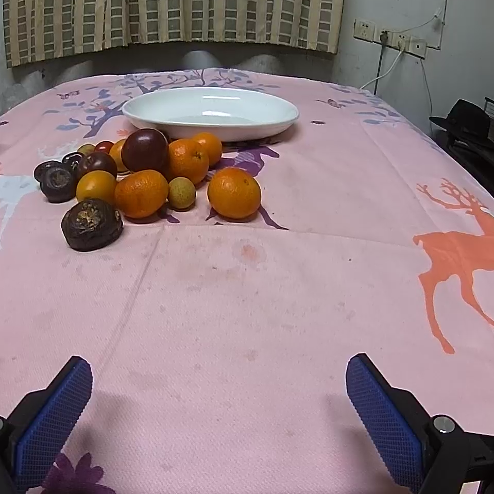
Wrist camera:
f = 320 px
Which is nearer the right edge of the frame, the orange near (234,193) or the dark wrinkled fruit near (90,226)? the orange
From the viewpoint of someone standing in front of the camera but facing away from the lens, on which side, left or right, does the dark wrinkled fruit near (90,226) sit relative to the orange near (234,193)? left
